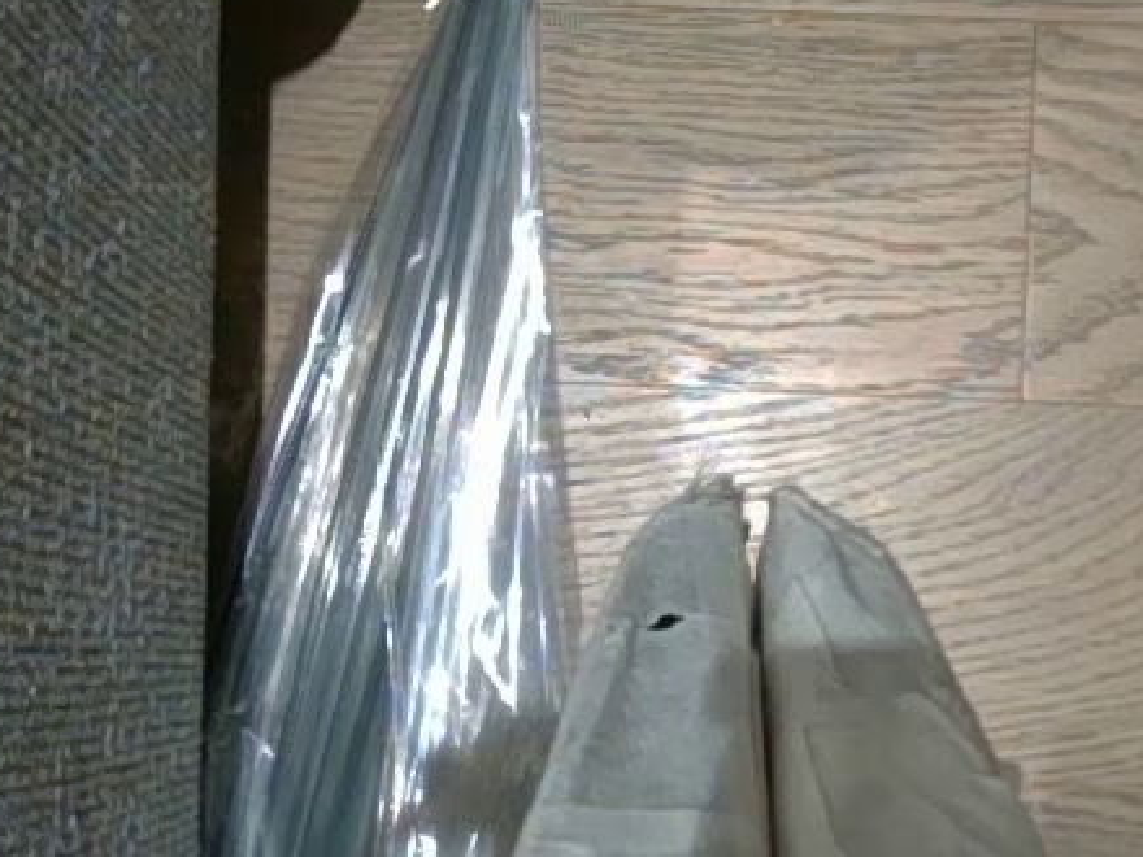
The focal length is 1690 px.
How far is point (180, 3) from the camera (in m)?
0.432
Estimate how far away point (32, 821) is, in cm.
33.5
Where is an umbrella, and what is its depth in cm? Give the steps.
Position in the image: (406, 572)
Endpoints: (245, 553), (565, 618)
Size in the image = √((565 - 245)² + (618 - 553)²) = 327 px
True size ≈ 10.8 cm
Depth = focal length × true size / size in the image = 1690 × 10.8 / 327 = 55.8 cm
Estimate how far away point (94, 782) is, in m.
0.371
